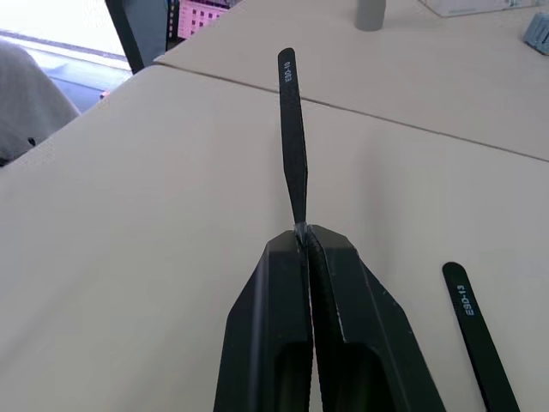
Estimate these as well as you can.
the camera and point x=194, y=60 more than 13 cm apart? yes
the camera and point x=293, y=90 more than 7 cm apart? yes
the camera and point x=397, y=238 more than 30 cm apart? no
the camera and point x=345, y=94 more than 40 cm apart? no
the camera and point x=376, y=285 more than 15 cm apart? no
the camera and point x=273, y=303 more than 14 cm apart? no
